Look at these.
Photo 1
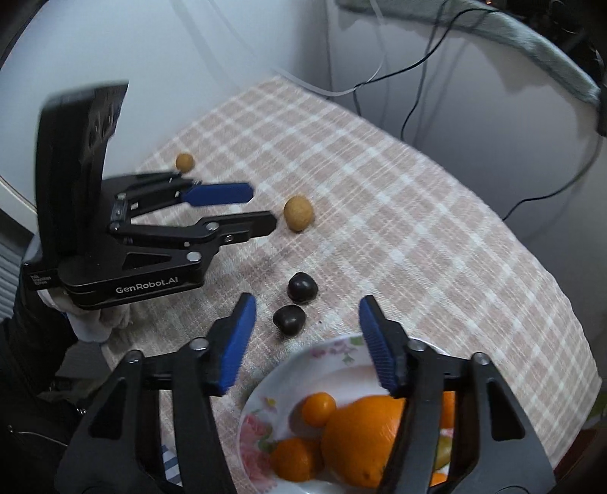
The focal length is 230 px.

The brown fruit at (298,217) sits 0.202 m from the camera.
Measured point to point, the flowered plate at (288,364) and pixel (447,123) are 0.416 m apart.
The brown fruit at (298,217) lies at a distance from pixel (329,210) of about 0.037 m.
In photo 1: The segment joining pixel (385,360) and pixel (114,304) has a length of 0.124 m.
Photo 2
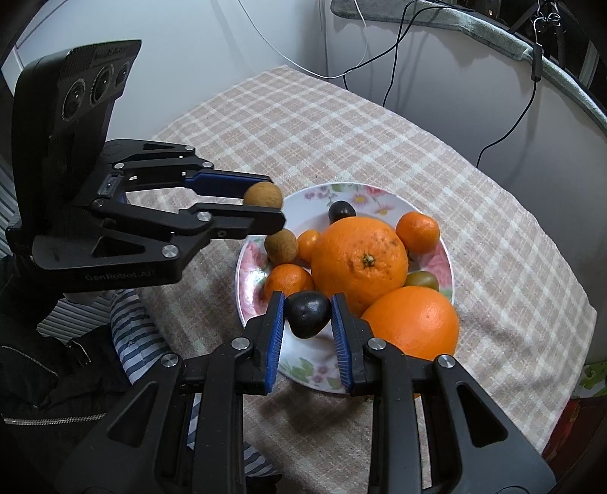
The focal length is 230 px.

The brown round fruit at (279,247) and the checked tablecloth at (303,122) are 0.225 m apart.
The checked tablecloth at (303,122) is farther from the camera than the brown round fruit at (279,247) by 0.133 m.
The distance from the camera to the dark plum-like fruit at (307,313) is 0.108 m.
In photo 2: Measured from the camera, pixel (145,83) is 0.281 m away.
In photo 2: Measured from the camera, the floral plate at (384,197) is 0.209 m away.
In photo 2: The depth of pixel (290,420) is 0.153 m.
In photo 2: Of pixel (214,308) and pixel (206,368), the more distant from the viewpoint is pixel (214,308).
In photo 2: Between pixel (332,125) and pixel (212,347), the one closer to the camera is pixel (212,347).
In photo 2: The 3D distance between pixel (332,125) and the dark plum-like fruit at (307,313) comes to 0.283 m.
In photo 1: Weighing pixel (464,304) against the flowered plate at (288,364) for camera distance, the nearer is the flowered plate at (288,364).
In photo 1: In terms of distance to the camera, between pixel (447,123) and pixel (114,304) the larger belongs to pixel (447,123).
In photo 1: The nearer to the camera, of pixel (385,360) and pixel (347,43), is pixel (385,360).
